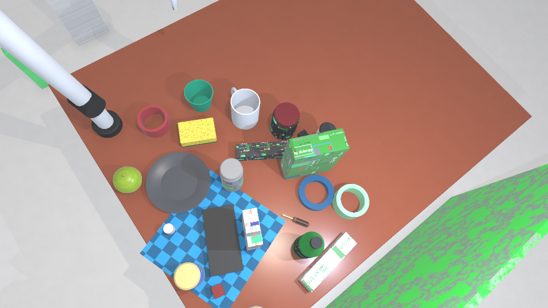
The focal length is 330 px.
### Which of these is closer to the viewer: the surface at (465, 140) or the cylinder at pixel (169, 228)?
cylinder at pixel (169, 228)

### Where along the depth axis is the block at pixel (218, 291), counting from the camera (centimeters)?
91.6

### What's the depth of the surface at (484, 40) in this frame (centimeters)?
231.2

